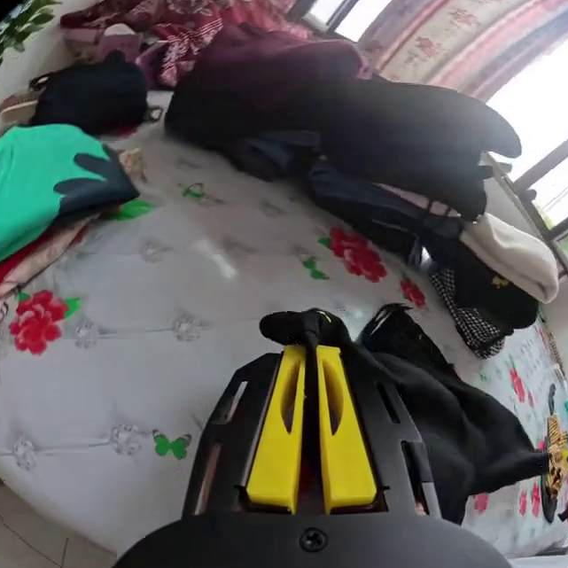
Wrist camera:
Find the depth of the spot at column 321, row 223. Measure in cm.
56.9 cm
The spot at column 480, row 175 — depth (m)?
0.407 m
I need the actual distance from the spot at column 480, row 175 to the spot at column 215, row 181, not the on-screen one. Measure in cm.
54.8 cm
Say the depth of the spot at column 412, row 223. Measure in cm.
54.7 cm
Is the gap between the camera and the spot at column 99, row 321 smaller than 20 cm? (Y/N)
N
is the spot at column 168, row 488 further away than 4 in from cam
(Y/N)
Y
